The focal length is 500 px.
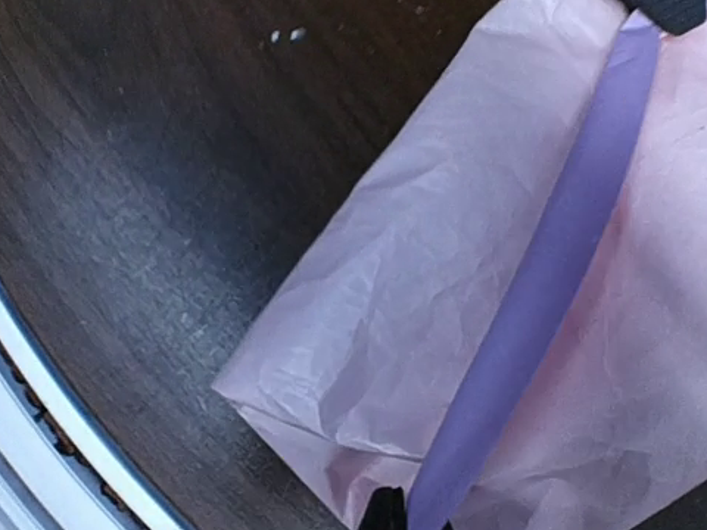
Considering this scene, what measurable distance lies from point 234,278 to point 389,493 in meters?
0.076

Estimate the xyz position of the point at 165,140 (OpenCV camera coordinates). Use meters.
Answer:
(-0.056, -0.036, 0.139)

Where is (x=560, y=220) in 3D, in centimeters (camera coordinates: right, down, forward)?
(5.5, -1.2, 12.6)

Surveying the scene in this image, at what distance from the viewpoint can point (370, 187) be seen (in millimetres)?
137

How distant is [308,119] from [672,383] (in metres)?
0.135

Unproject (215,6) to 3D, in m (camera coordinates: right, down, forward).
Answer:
(-0.045, -0.080, 0.139)

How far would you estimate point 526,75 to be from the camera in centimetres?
13.4

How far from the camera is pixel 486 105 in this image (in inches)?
5.27

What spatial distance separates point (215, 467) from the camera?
0.454 feet

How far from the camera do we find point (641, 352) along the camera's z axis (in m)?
0.129

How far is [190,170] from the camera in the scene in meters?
0.139

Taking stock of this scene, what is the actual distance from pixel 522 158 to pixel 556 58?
0.036 metres

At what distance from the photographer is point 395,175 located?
0.135m

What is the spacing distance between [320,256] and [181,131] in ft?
0.184

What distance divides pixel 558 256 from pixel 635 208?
0.109ft

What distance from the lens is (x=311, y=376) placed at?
12.8cm

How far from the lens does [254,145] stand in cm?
13.9

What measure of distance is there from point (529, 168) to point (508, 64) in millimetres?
33
